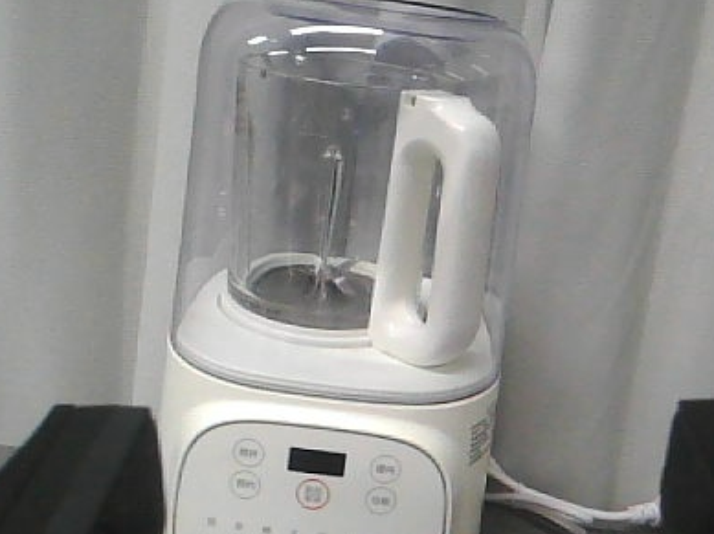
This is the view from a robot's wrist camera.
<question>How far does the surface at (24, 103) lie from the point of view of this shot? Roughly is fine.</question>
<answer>The camera is 632 mm from the surface at (24, 103).</answer>
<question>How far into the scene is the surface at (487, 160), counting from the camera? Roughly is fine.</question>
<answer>That's 473 mm.</answer>
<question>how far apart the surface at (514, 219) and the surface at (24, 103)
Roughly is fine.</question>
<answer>My estimate is 344 mm.</answer>
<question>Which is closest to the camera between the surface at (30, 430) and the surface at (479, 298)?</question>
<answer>The surface at (479, 298) is nearer.</answer>
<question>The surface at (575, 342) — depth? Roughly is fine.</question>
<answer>The camera is 668 mm from the surface at (575, 342).</answer>
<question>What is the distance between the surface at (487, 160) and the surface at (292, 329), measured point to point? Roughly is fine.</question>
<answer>roughly 149 mm</answer>
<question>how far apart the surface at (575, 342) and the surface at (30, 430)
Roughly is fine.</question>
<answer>About 414 mm apart.</answer>
